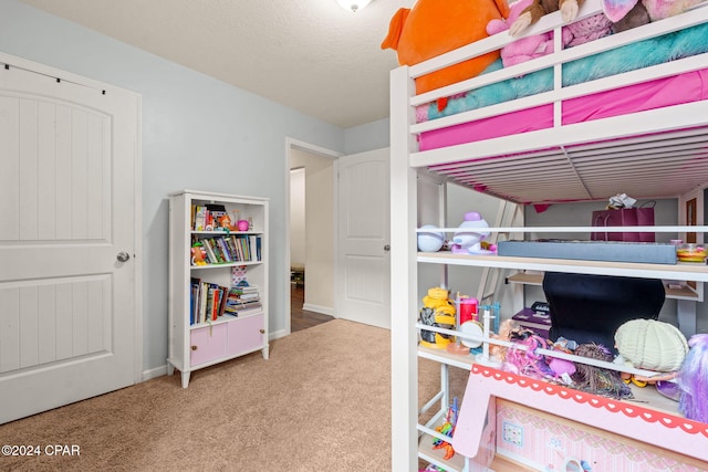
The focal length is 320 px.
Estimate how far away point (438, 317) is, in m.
1.14
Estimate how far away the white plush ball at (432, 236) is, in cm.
108.3
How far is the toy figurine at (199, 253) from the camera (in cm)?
234.8
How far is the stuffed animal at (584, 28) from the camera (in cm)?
72.7
